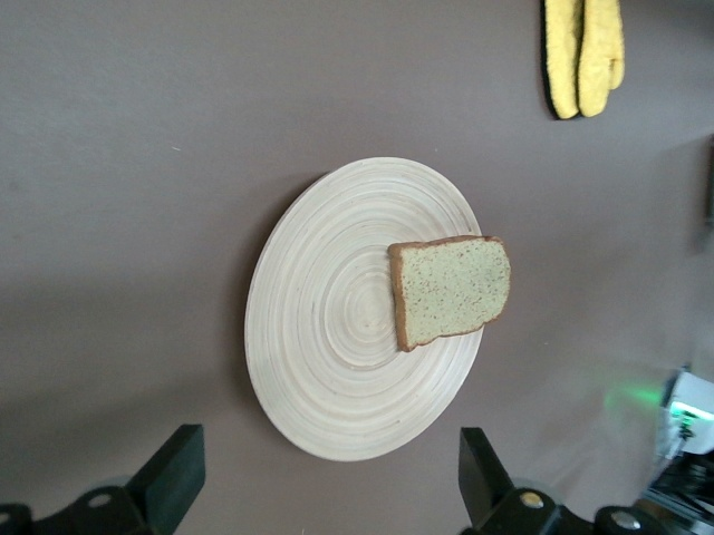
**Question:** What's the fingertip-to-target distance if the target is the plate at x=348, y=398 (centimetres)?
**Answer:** 27.5cm in a straight line.

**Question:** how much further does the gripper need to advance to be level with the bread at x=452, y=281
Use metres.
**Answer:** 0.303m or so.

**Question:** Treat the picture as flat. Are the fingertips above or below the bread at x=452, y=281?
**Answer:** The fingertips appear below the bread at x=452, y=281 in the picture.

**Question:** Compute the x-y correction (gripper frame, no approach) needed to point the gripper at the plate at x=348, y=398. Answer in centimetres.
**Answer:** Go 0.2cm left and 8.7cm down.

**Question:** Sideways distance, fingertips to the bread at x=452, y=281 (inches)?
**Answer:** From here, 4.3in right.

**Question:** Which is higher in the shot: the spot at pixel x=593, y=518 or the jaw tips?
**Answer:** In the shot, the jaw tips appear higher than the spot at pixel x=593, y=518.

